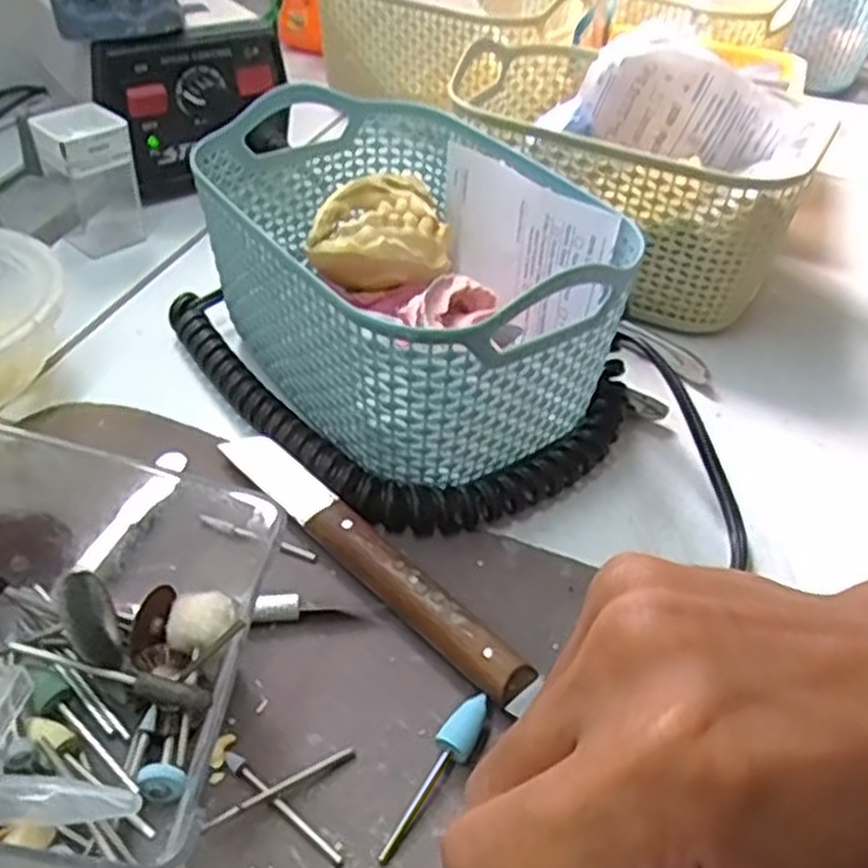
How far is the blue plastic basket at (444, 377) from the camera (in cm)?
33.5
